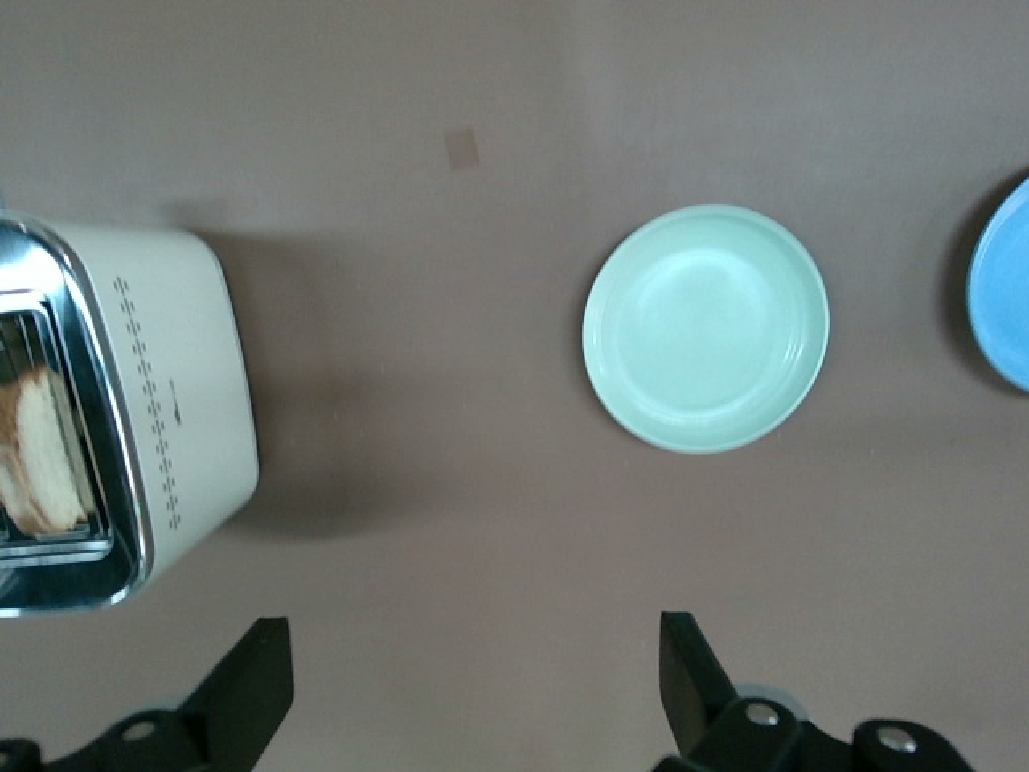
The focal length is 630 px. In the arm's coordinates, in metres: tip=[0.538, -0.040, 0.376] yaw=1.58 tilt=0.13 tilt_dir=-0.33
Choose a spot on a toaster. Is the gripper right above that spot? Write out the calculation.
Toaster: pixel (131, 446)
Where the gripper would land: (527, 370)
Offset right in the image ≈ -0.241 m
Offset up in the image ≈ -0.013 m
Image right, in the arm's axes = (cos(yaw), sin(yaw)) = (cos(1.58), sin(1.58)) = (-0.009, 1.000)
Image up, in the arm's axes = (-sin(yaw), cos(yaw)) = (-1.000, -0.009)
Move = offset right · image right + offset up · image up = -0.241 · (-0.009, 1.000) + (-0.013) · (-1.000, -0.009) = (0.015, -0.241) m
Target = tip + move = (0.538, -0.040) + (0.015, -0.241) = (0.553, -0.281) m
Length of the move = √(0.015² + (-0.241)²) = 0.241 m
Lined up (within 0.02 m)? 0.241 ≥ 0.02, so no
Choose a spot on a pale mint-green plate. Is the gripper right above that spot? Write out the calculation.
Pale mint-green plate: pixel (705, 325)
Where the gripper would land: (527, 370)
Offset right in the image ≈ 0.149 m
Offset up in the image ≈ 0.037 m
Image right, in the arm's axes = (cos(yaw), sin(yaw)) = (cos(1.58), sin(1.58)) = (-0.009, 1.000)
Image up, in the arm's axes = (-sin(yaw), cos(yaw)) = (-1.000, -0.009)
Move = offset right · image right + offset up · image up = 0.149 · (-0.009, 1.000) + 0.037 · (-1.000, -0.009) = (-0.038, 0.149) m
Target = tip + move = (0.538, -0.040) + (-0.038, 0.149) = (0.500, 0.109) m
Length of the move = √((-0.038)² + 0.149²) = 0.154 m
Lined up (within 0.02 m)? 0.154 ≥ 0.02, so no
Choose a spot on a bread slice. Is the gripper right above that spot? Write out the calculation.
Bread slice: pixel (44, 483)
Where the gripper would land: (527, 370)
Offset right in the image ≈ -0.277 m
Offset up in the image ≈ -0.026 m
Image right, in the arm's axes = (cos(yaw), sin(yaw)) = (cos(1.58), sin(1.58)) = (-0.009, 1.000)
Image up, in the arm's axes = (-sin(yaw), cos(yaw)) = (-1.000, -0.009)
Move = offset right · image right + offset up · image up = -0.277 · (-0.009, 1.000) + (-0.026) · (-1.000, -0.009) = (0.028, -0.277) m
Target = tip + move = (0.538, -0.040) + (0.028, -0.277) = (0.566, -0.317) m
Length of the move = √(0.028² + (-0.277)²) = 0.278 m
Lined up (within 0.02 m)? 0.278 ≥ 0.02, so no
